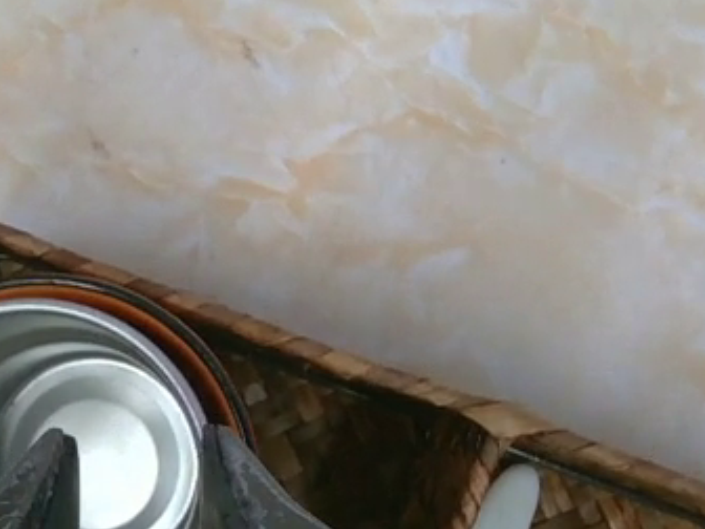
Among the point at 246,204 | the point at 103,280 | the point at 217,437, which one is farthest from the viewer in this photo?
the point at 246,204

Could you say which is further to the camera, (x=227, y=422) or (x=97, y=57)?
(x=97, y=57)

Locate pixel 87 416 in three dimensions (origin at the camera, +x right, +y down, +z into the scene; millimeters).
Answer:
(-63, 36, 209)

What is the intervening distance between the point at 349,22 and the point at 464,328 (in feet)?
0.338

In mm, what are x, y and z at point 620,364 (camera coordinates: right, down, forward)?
(77, 30, 291)

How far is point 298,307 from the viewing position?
0.923ft

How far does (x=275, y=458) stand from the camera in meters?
0.272

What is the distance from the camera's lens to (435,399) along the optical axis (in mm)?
202

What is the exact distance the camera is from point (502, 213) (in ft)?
0.965

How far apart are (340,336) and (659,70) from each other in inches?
5.06

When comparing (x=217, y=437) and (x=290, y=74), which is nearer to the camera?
(x=217, y=437)

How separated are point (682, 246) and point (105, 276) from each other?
0.603 ft

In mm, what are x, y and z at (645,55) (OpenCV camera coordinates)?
(87, -64, 308)

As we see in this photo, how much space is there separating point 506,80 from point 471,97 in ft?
0.040

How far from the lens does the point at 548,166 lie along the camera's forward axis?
0.298 m

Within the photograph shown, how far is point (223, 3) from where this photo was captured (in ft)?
0.966

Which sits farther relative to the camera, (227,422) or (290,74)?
(290,74)

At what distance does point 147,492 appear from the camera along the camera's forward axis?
0.678 feet

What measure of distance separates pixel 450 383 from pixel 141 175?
0.114 meters

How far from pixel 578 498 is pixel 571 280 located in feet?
0.213

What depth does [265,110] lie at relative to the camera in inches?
11.43

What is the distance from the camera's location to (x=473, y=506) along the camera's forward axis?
0.652 ft

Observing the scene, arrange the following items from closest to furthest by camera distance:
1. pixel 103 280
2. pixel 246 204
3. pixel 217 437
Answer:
pixel 217 437
pixel 103 280
pixel 246 204
